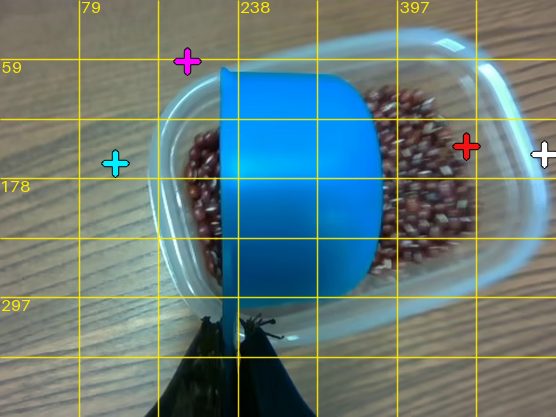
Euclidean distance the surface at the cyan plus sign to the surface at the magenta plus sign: 8 cm
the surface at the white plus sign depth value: 26 cm
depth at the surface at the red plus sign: 19 cm
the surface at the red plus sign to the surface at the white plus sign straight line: 10 cm
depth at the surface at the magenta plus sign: 23 cm
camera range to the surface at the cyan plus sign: 21 cm
